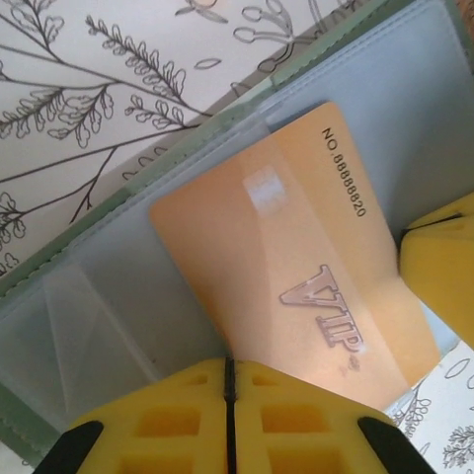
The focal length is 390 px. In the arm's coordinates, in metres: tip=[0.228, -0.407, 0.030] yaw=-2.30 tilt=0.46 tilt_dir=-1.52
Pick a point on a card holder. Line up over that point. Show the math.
Card holder: at (106, 296)
Where the gripper would land: (214, 357)
Gap right in the image ≈ -0.028 m
Gap up in the image ≈ 0.021 m
Image right, in the arm's axes = (cos(yaw), sin(yaw)) = (cos(-2.30), sin(-2.30)) = (-0.666, -0.746)
Image up, in the arm's axes = (-sin(yaw), cos(yaw)) = (0.746, -0.666)
Move = gap right × image right + gap up × image up = -0.028 × (-0.666, -0.746) + 0.021 × (0.746, -0.666) = (0.034, 0.007) m
Target = tip + move = (0.228, -0.407) + (0.034, 0.007) = (0.262, -0.400) m
Distance to move = √(0.034² + 0.007²) = 0.035 m
Lined up already (within 0.02 m)? 0.035 ≥ 0.02, so no
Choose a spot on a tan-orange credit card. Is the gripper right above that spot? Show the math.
Tan-orange credit card: at (276, 237)
Where the gripper would land: (214, 357)
Gap right in the image ≈ 0.014 m
Gap up in the image ≈ 0.034 m
Image right, in the arm's axes = (cos(yaw), sin(yaw)) = (cos(-2.30), sin(-2.30)) = (-0.666, -0.746)
Image up, in the arm's axes = (-sin(yaw), cos(yaw)) = (0.746, -0.666)
Move = gap right × image right + gap up × image up = 0.014 × (-0.666, -0.746) + 0.034 × (0.746, -0.666) = (0.016, -0.033) m
Target = tip + move = (0.228, -0.407) + (0.016, -0.033) = (0.244, -0.440) m
Distance to move = √(0.016² + (-0.033)²) = 0.037 m
Lined up (within 0.02 m)? 0.037 ≥ 0.02, so no
